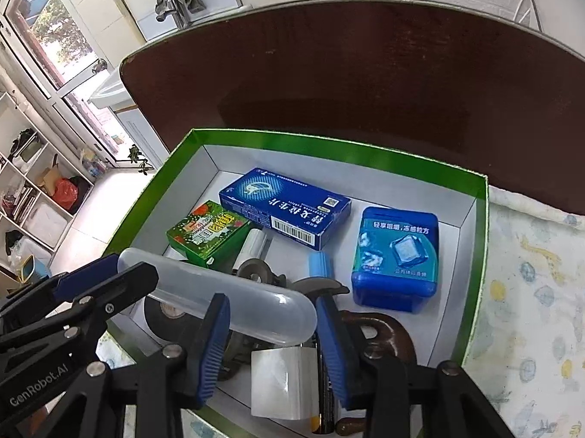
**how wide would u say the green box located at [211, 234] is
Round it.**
0.06 metres

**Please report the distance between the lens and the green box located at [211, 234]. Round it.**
0.22 metres

